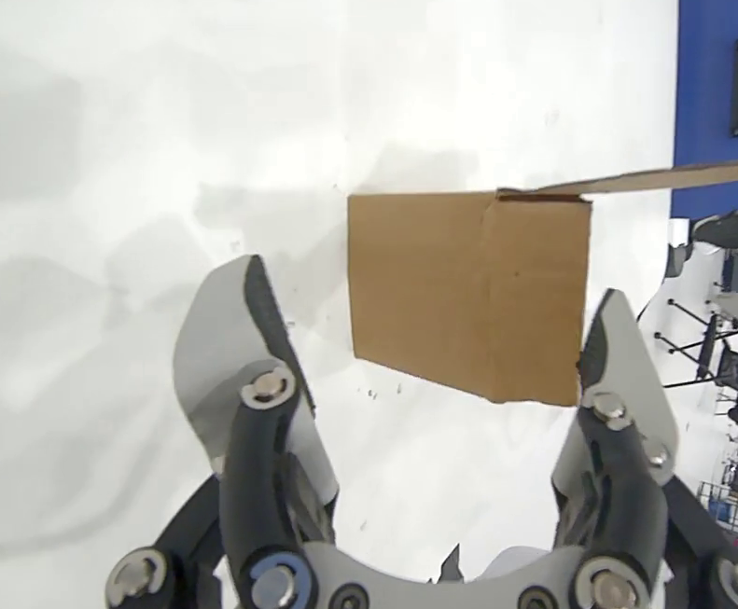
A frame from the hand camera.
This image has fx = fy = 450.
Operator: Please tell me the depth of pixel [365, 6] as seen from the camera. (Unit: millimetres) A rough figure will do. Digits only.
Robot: 198
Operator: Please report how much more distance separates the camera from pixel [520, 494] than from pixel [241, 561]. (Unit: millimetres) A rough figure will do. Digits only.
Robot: 321
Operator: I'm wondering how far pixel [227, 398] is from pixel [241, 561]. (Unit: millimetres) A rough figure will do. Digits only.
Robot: 35
